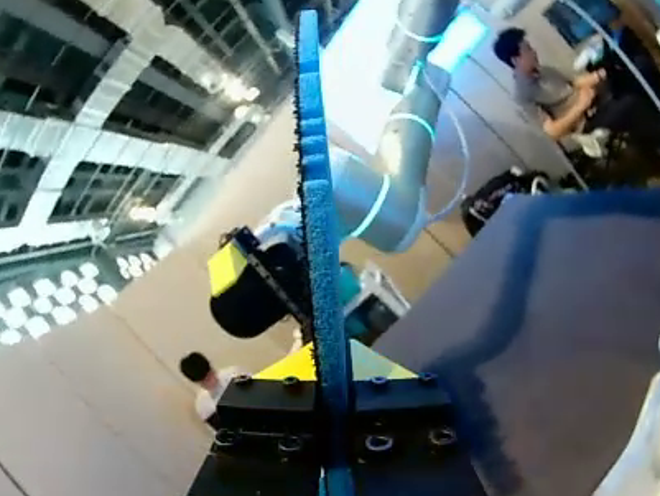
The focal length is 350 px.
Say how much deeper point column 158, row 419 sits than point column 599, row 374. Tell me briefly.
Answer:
1.51 m farther.
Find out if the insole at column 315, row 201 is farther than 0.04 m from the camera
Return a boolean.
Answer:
true
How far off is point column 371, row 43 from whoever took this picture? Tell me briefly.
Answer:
Point column 371, row 43 sits about 1.67 m away.
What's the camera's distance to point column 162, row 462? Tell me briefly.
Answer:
Roughly 1.57 m from the viewpoint.
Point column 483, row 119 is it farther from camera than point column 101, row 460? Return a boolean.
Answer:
true
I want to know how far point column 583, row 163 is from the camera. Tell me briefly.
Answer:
That's 1.70 m.
